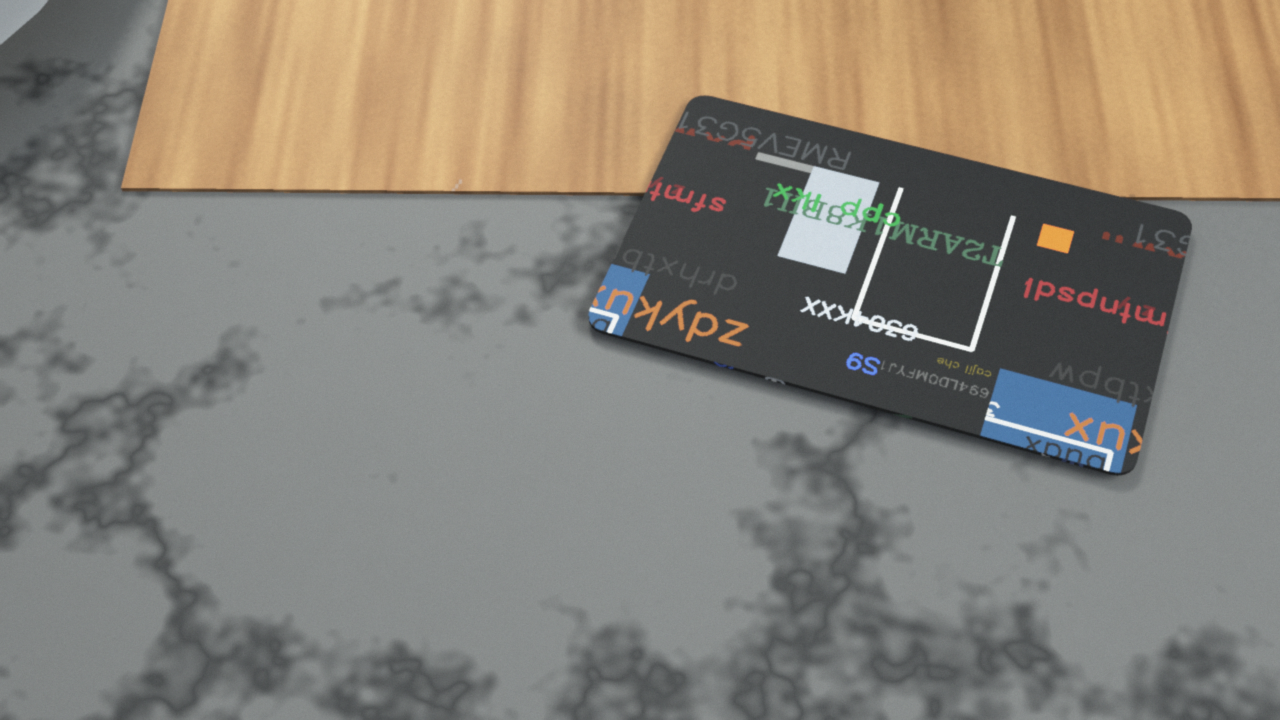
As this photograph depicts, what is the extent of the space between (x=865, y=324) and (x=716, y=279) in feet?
0.081

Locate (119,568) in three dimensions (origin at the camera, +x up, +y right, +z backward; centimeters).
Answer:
(-3.0, -7.4, -26.6)

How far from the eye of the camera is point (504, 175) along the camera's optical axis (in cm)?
31.0

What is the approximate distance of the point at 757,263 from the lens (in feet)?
0.973

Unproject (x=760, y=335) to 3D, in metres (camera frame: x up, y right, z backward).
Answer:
(0.004, 0.019, -0.288)

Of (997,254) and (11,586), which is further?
(997,254)

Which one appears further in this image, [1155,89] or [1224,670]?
[1155,89]

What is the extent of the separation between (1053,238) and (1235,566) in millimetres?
63

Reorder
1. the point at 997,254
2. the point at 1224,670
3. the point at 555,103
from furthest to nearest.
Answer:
the point at 555,103, the point at 997,254, the point at 1224,670

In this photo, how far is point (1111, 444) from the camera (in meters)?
0.275

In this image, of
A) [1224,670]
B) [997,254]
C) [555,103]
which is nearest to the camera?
[1224,670]

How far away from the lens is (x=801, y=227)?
0.301m

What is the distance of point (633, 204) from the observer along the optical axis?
1.006 ft

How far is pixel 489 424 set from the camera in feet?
0.920

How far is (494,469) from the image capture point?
0.275 meters

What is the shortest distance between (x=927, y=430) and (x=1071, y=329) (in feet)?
0.097

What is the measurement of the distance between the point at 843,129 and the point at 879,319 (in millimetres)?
41

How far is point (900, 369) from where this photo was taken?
28.4 centimetres

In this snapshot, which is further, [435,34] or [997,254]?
[435,34]

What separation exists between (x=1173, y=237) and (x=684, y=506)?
9.4 cm

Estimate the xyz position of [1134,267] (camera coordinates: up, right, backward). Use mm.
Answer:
(15, 79, -295)

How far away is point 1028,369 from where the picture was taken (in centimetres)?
28.4

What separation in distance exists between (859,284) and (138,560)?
117 mm
